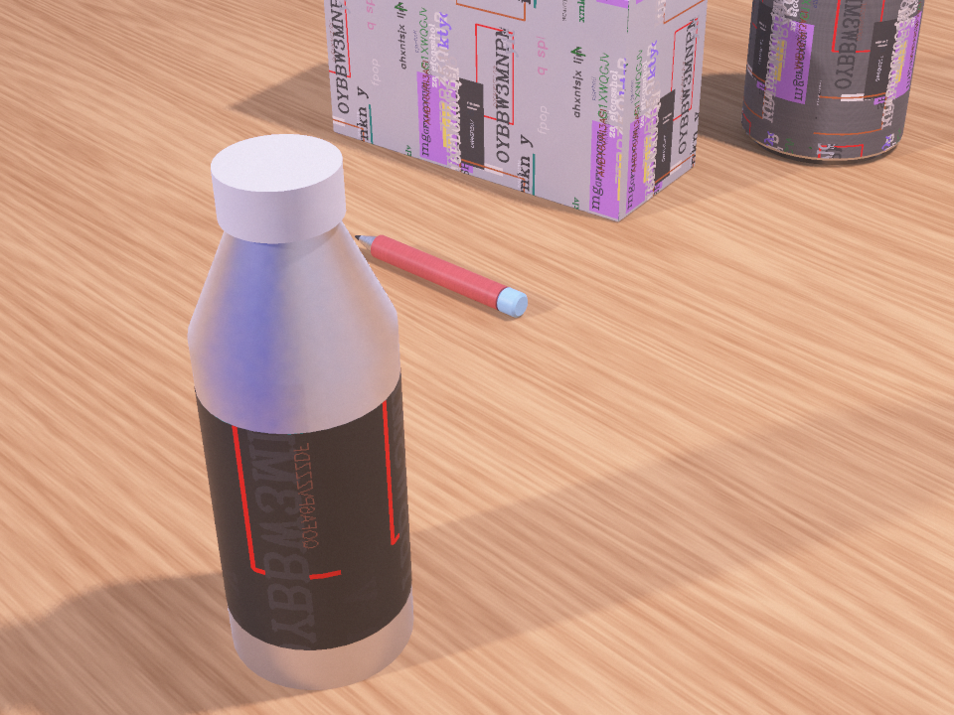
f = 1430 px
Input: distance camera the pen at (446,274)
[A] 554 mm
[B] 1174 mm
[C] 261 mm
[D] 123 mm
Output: A
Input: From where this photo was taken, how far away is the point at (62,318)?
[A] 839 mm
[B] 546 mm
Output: B
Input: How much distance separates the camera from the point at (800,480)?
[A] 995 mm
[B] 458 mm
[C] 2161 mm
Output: B
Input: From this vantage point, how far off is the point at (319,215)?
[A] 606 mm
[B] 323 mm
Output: B
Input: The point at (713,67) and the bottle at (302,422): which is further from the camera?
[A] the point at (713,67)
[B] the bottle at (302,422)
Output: A
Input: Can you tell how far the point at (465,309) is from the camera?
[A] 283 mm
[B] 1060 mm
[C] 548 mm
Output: C
